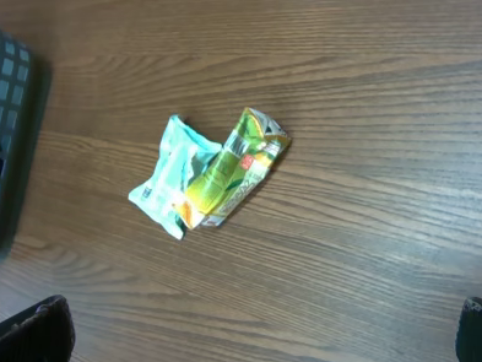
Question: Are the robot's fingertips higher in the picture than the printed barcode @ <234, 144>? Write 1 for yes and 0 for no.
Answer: 0

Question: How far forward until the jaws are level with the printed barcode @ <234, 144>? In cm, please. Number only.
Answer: 29

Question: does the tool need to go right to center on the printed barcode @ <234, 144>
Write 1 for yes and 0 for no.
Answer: 0

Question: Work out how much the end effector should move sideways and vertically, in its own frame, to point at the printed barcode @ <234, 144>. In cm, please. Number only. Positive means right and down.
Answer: (-3, 6)

